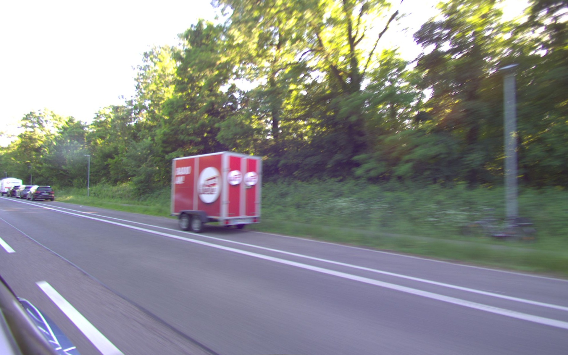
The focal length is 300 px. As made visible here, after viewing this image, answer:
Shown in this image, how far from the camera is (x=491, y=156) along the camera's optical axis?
14.7m

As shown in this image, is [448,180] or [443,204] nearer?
[443,204]

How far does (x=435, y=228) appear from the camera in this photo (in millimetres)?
10538

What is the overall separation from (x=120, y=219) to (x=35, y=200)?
69.0ft

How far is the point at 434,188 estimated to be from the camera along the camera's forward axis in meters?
14.0

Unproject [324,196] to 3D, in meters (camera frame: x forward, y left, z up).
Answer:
(15.30, -2.33, -1.02)

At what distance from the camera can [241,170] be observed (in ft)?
31.7

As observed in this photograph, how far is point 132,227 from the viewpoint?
11.4 meters

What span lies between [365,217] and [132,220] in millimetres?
10668

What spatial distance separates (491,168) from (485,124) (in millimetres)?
2519

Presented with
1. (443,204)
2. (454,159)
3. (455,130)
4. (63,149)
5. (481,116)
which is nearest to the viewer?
(443,204)

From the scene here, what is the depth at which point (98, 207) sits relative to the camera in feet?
74.8

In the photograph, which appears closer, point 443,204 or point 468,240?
point 468,240

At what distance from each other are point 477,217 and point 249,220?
8.13 metres

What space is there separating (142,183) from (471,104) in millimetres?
26433

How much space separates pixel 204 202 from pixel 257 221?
6.26 ft

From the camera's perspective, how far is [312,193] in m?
15.7

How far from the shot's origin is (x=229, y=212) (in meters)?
9.25

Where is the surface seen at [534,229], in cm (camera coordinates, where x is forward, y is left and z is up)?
(914, -790, -159)

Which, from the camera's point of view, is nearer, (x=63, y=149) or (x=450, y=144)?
(x=450, y=144)

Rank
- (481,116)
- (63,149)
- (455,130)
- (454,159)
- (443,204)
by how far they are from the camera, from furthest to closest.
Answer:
(63,149) → (455,130) → (454,159) → (481,116) → (443,204)

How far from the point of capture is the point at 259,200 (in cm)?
1020

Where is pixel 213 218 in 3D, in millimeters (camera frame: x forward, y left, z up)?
(9366, 2087, -1295)
